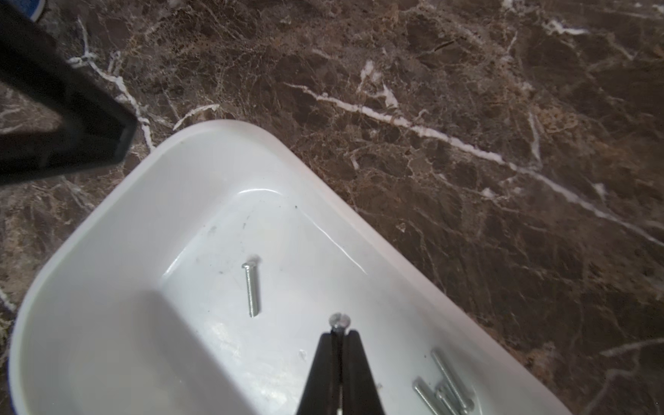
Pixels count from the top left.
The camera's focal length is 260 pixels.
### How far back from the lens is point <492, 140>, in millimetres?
181 millimetres

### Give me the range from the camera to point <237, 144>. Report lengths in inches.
5.7 inches

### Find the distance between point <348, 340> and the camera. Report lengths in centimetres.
8.9 centimetres

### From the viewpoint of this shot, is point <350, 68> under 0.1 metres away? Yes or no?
no

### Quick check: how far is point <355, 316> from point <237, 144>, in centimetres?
12.2 centimetres

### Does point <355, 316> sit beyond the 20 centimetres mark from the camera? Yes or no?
no

